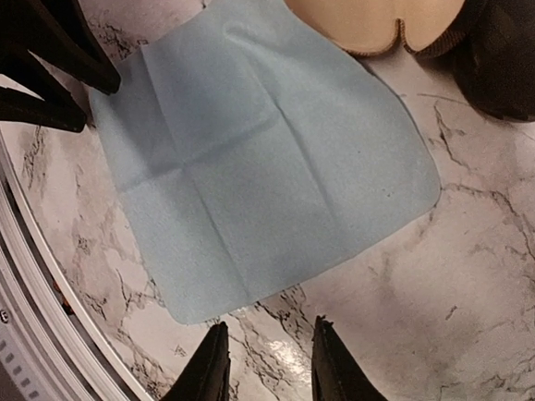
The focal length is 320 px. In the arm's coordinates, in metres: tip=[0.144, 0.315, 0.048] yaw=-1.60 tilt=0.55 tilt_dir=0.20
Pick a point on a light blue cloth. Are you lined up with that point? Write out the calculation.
Light blue cloth: pixel (265, 160)
Spot straight below the gripper: (281, 303)
Error right in the image ~ -0.007 m
Error up in the image ~ 0.062 m
Image right, in the arm's axes = (cos(yaw), sin(yaw)) = (cos(-1.60), sin(-1.60)) = (-0.029, -1.000)
Image up, in the arm's axes = (-sin(yaw), cos(yaw)) = (1.000, -0.029)
Move = error right * image right + error up * image up = -0.007 * (-0.029, -1.000) + 0.062 * (1.000, -0.029) = (0.062, 0.005) m
Target = tip + move = (0.144, 0.315) + (0.062, 0.005) = (0.206, 0.320) m
Distance to move = sqrt(0.062**2 + 0.005**2) = 0.062 m
Lined up (within 0.02 m)? 0.062 >= 0.02, so no
